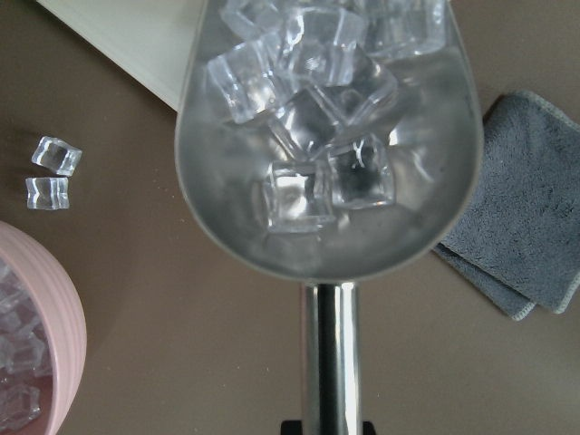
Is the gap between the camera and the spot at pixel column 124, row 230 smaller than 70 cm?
Yes.
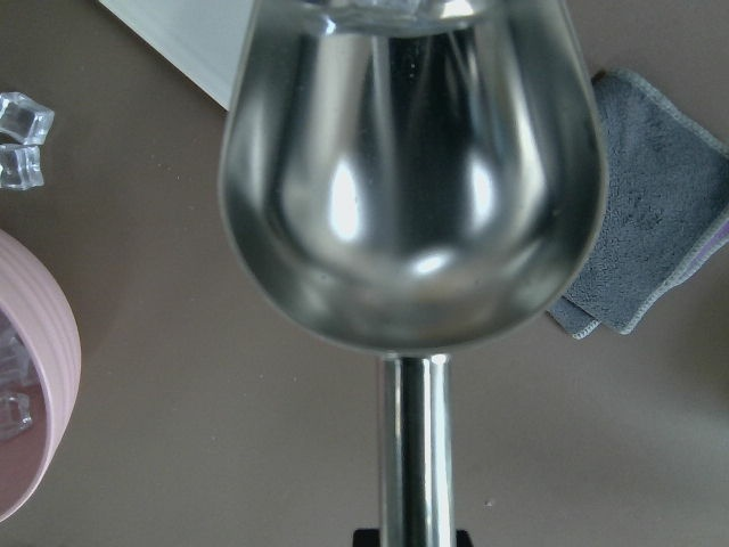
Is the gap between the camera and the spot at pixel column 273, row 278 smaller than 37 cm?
Yes.
